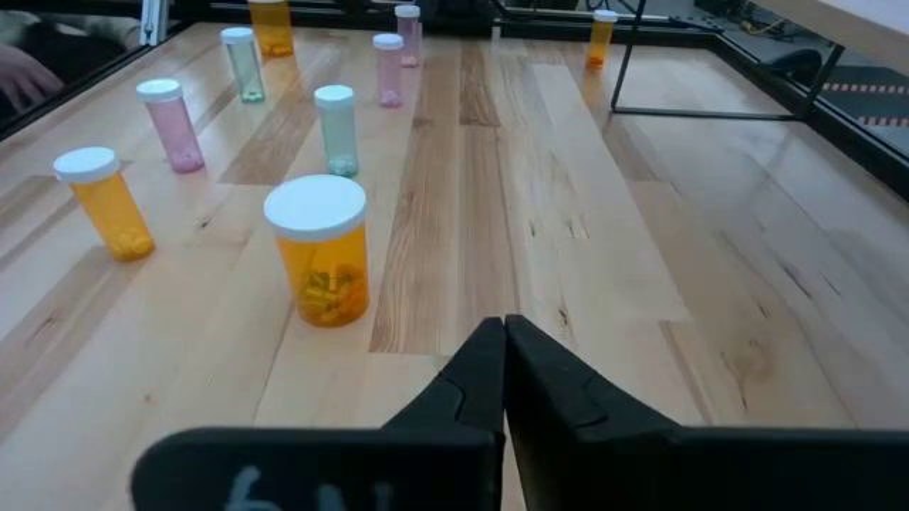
The depth of the small orange bottle @ <317, 205> relative to the pale green medicine bottle @ <333, 94>, from the camera's perspective: closer.
To avoid the pale green medicine bottle @ <333, 94>, the gripper should sidestep right.
Sliding the small orange bottle @ <317, 205> over to the pale green medicine bottle @ <333, 94> would move it in the image in this vertical direction: up.
